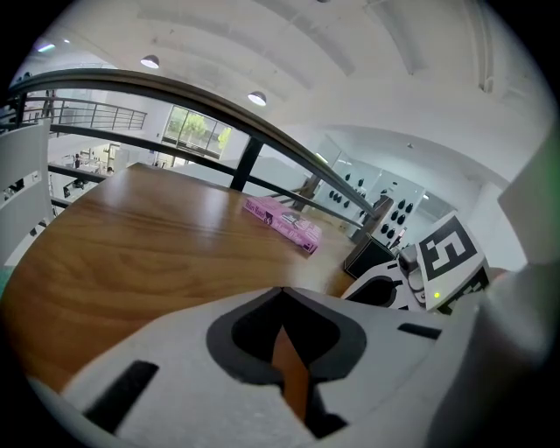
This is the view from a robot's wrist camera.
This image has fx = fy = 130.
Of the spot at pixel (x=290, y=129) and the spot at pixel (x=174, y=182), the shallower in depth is the spot at pixel (x=174, y=182).
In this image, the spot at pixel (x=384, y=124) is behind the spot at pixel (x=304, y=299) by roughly 128.3 cm.
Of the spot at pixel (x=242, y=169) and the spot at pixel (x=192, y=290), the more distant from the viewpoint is the spot at pixel (x=242, y=169).
